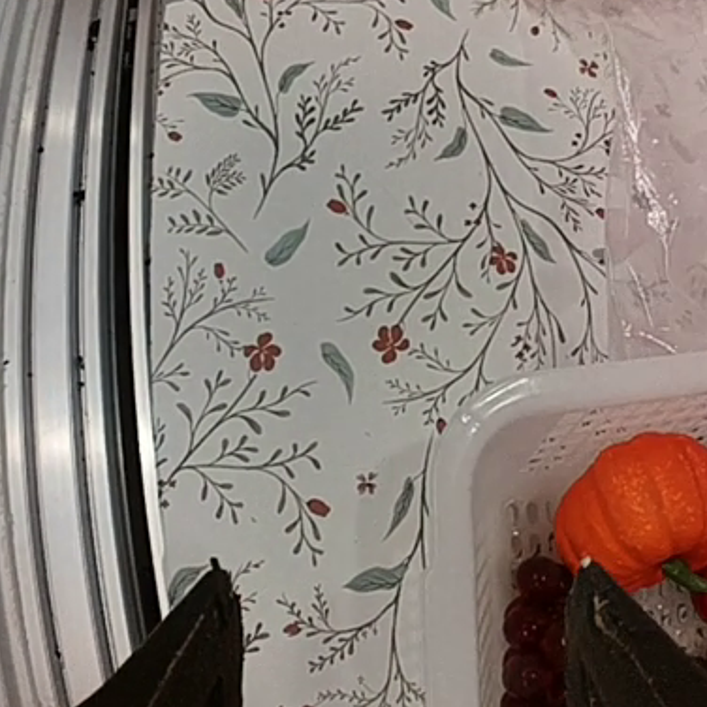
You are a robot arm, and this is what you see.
Question: Is the metal rail at column 72, row 292 to be moved right or left in the image to line up with the gripper, which stays still?
Answer: right

Question: Toward which side of the picture must the white basket at column 542, row 424 be pushed to come into line with the gripper?
Answer: left

Question: with the metal rail at column 72, row 292 as reference, is the white basket at column 542, row 424 up or down in the image
Answer: down

Question: Answer farther or closer: relative to the camera, which way must the metal rail at column 72, row 292 move to reach the white basket at column 542, row 424?
Answer: closer

